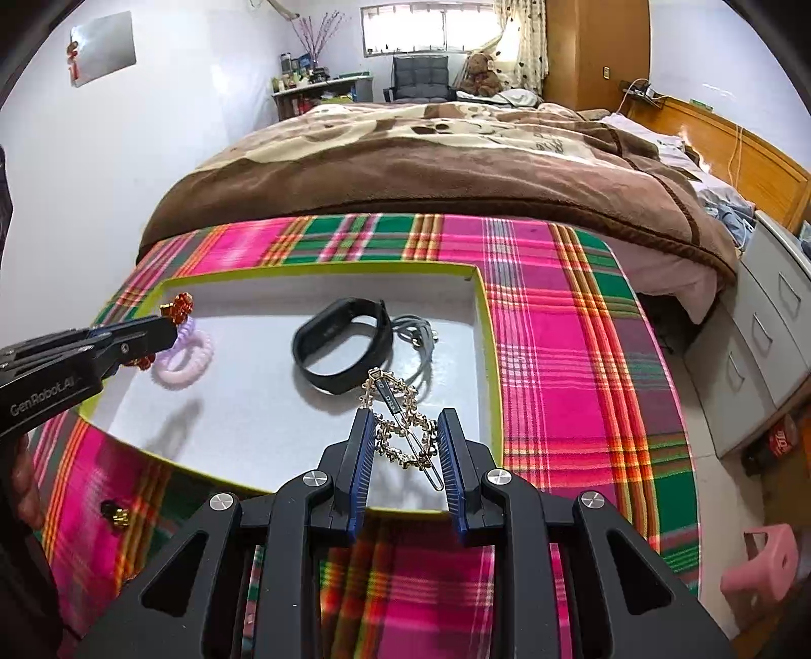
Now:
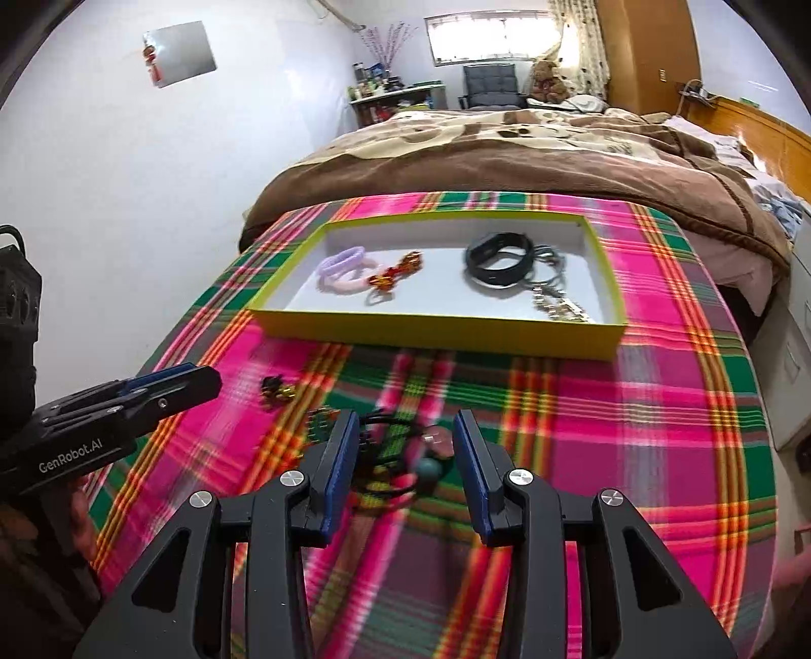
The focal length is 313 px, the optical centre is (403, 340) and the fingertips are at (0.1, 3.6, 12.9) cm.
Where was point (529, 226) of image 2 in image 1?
[398, 282]
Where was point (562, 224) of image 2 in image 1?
[445, 277]
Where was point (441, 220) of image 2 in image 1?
[282, 278]
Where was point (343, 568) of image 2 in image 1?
out of view
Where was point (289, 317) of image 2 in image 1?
[108, 435]
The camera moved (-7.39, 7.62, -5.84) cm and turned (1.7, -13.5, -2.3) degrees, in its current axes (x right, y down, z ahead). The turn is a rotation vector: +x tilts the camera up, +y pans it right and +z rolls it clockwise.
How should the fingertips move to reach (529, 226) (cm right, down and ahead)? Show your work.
Same point in image 1: (398, 282)
Lens distortion: too large to triangulate
Depth ≈ 26.5 cm
Right of the camera ≈ 12.0 cm
Down from the camera ≈ -10.8 cm
Offset = (right, down, depth) - fingertips = (12.0, -10.8, 26.5) - (0.1, 3.6, 12.9) = (11.9, -14.4, 13.6) cm
If I closed now, would that point be between the fingertips? no
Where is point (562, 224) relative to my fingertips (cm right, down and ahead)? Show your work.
Same point in image 1: (445, 277)
Lens distortion: too large to triangulate
Depth ≈ 25.2 cm
Right of the camera ≈ 15.0 cm
Down from the camera ≈ -10.9 cm
Offset = (right, down, depth) - fingertips = (15.0, -10.9, 25.2) - (0.1, 3.6, 12.9) = (14.9, -14.5, 12.3) cm
If I closed now, would that point be between the fingertips? no
